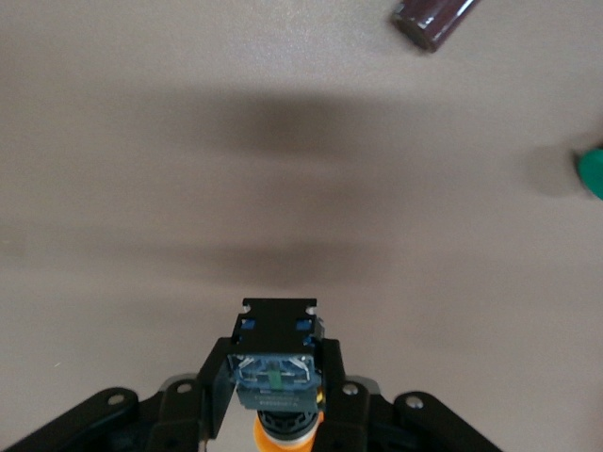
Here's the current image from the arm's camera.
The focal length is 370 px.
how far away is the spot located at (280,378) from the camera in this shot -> 5.7 in.
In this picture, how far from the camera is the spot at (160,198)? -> Approximately 9.5 in.
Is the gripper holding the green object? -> No, the green object is off at the right edge, away from the gripper.
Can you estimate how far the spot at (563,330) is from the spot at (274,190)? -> 9.5 in or so.
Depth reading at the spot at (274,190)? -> Roughly 9.3 in from the viewpoint.
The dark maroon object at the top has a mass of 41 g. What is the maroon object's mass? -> 41 g
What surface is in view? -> A plain, greyish-beige flat surface.
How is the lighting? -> It is dim and uneven, with soft shadows across the surface.
